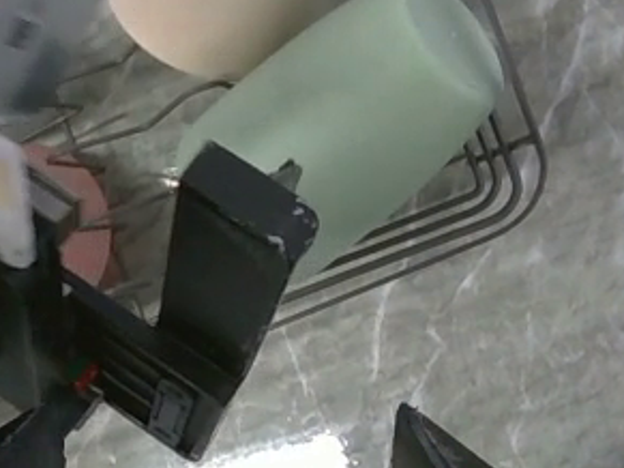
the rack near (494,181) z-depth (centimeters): 39.3
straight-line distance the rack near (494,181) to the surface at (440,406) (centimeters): 10.7
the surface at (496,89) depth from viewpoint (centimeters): 28.6
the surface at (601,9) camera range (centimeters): 38.4
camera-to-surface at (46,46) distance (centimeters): 10.4
